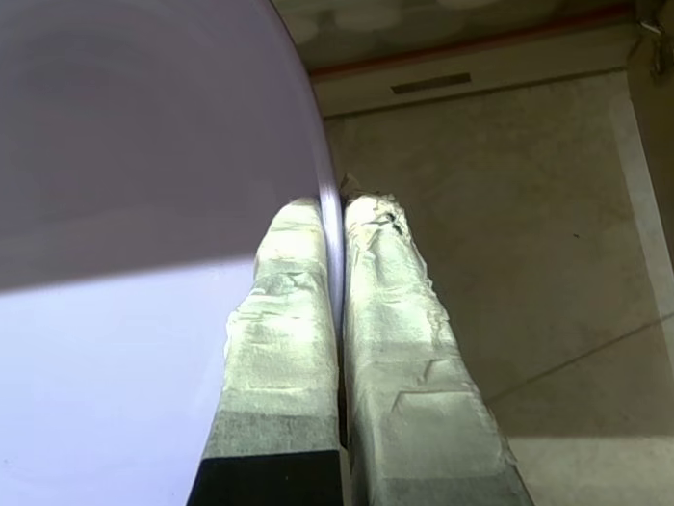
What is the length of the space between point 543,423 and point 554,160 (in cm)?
26.4

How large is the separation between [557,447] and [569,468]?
2.2cm

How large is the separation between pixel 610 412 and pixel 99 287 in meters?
0.575

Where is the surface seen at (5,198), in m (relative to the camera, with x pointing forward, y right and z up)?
(0.195, -0.109, 0.018)

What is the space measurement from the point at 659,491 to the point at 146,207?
0.614 meters

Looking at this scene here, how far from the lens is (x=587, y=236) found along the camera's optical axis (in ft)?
2.089

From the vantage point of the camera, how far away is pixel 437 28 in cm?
54.3

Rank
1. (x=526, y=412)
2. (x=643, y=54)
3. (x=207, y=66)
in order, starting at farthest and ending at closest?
1. (x=526, y=412)
2. (x=643, y=54)
3. (x=207, y=66)

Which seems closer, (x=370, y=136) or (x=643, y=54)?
(x=643, y=54)

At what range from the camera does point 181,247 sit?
6.85 inches

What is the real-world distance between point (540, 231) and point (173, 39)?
0.544 m

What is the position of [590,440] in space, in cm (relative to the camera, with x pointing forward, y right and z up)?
(63.2, 24.6, -18.4)

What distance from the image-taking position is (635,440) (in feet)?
2.040

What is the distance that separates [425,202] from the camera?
679 millimetres

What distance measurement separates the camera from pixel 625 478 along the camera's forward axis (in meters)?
0.624

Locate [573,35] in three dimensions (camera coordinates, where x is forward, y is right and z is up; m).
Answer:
(0.531, 0.195, 0.181)

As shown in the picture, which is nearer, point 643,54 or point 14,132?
point 14,132

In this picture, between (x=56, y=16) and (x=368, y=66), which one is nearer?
(x=56, y=16)

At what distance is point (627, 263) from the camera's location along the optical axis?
0.627m

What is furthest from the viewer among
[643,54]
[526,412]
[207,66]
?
[526,412]

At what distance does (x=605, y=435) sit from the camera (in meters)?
0.629

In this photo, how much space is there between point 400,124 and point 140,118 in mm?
535

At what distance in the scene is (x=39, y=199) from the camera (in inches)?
7.53
